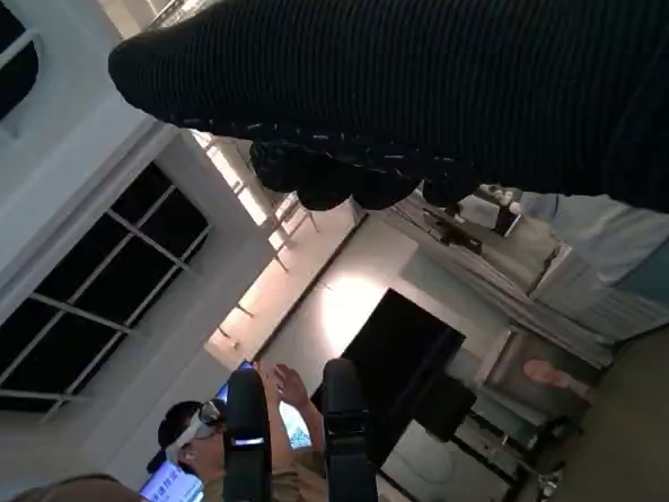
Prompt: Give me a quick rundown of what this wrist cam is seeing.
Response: The view is tilted, looking across an indoor room with pale walls, dark window panes and a large black screen. A dark ribbed shape, likely a gloved hand or sleeve, covers much of the top, and two black gripper fingers stick up from the bottom. A person wearing a headset is at the lower left with a hand raised.

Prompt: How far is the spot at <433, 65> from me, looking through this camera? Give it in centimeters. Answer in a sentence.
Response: From the viewpoint of this photo, the spot at <433, 65> is 6.1 cm away.

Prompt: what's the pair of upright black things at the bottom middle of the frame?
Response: gripper fingers

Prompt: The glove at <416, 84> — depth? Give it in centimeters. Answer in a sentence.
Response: The distance from the camera to the glove at <416, 84> is 6.3 cm.

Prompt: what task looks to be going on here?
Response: Unclear, possibly a headset-based robot teleop demo

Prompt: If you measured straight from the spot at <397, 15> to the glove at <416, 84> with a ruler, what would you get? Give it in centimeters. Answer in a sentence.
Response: The direct distance between the spot at <397, 15> and the glove at <416, 84> works out to 1.0 cm.

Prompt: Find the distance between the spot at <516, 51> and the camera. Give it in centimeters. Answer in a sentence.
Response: The camera sees the spot at <516, 51> at a depth of 5.7 cm.

